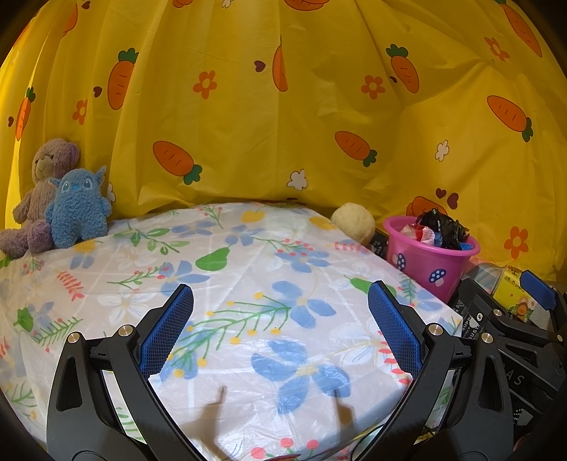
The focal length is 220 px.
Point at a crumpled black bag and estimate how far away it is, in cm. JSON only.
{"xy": [441, 226], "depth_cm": 33.1}
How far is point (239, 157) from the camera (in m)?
0.534
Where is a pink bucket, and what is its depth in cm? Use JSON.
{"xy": [431, 261], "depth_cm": 31.7}
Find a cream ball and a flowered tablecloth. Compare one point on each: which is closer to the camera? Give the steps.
Cream ball: pixel (354, 222), depth: about 58.8 cm
Flowered tablecloth: pixel (248, 284), depth: about 32.3 cm
Depths: 32.3 < 58.8
Closer: flowered tablecloth
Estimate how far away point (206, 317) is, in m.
0.249
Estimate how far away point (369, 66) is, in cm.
48.8
